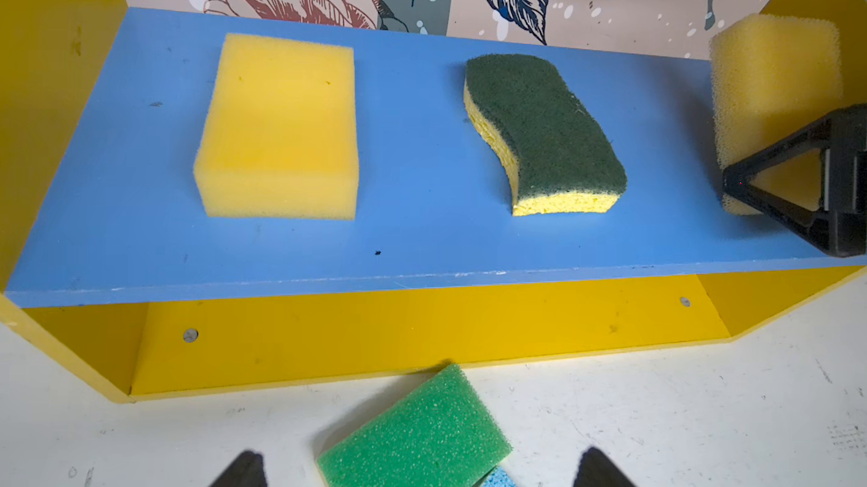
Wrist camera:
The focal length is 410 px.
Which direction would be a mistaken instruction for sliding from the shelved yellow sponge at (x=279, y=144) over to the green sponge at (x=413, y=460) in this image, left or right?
left

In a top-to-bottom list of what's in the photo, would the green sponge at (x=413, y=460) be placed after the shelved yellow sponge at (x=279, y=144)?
yes

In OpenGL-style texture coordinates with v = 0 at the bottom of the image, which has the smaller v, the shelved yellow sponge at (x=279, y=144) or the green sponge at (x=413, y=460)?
the green sponge

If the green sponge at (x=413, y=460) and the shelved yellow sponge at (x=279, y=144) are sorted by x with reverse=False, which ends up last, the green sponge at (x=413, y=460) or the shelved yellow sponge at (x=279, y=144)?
the green sponge

